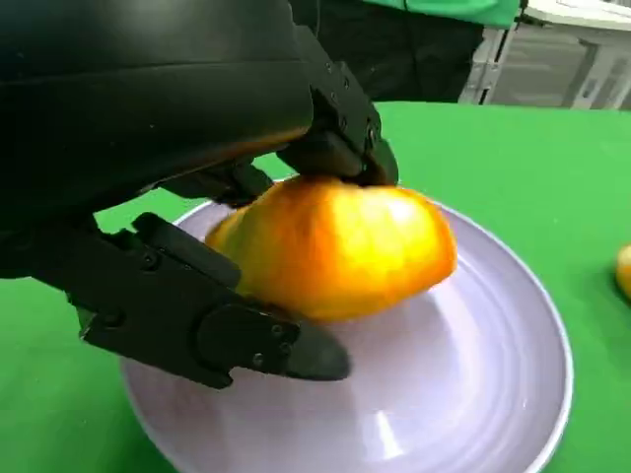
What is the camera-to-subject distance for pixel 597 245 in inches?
10.45

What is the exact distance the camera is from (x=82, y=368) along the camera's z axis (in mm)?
164

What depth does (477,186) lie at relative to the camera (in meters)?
0.317

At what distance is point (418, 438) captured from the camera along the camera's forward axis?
14.9 centimetres

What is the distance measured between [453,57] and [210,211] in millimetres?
828

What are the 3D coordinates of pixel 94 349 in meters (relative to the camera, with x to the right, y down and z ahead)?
(-0.101, 0.050, 0.172)

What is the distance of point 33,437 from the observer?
0.141m

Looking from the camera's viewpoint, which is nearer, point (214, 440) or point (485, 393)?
point (214, 440)

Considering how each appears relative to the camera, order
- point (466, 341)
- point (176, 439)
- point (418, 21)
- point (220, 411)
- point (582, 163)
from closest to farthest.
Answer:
point (176, 439) < point (220, 411) < point (466, 341) < point (582, 163) < point (418, 21)

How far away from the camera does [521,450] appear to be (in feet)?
0.436

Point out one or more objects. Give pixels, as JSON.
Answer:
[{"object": "shine best", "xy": [335, 247]}]

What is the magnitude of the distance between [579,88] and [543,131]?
2.684 feet

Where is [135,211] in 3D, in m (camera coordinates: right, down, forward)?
(-0.122, -0.018, 0.256)

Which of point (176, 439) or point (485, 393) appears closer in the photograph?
point (176, 439)

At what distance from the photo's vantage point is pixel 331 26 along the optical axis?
0.774 m

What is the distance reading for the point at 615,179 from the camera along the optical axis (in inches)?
13.80

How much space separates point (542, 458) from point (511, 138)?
1.175ft

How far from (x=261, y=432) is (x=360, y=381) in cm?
4.6
